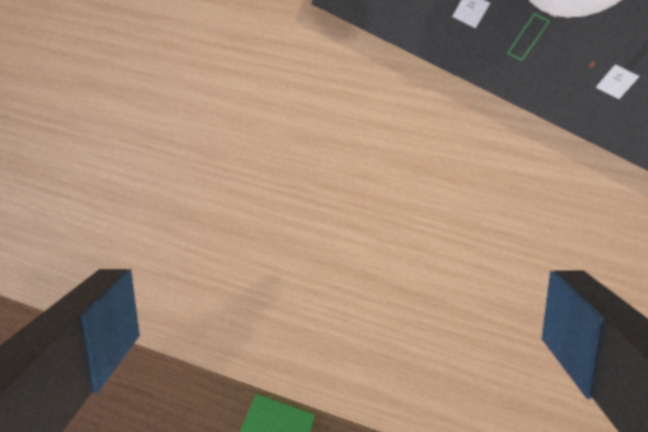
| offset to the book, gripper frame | right: 10 cm, up: 6 cm, forward: 10 cm |
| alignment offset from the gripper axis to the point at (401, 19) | right: 3 cm, up: 8 cm |
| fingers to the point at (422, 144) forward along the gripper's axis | 14 cm |
